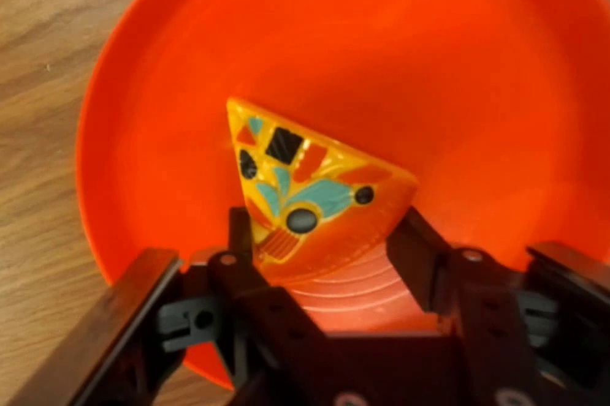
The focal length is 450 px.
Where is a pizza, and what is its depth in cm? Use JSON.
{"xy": [321, 195], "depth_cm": 15.3}
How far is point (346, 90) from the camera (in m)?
0.167
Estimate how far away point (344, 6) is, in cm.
15.6
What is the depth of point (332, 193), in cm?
15.2
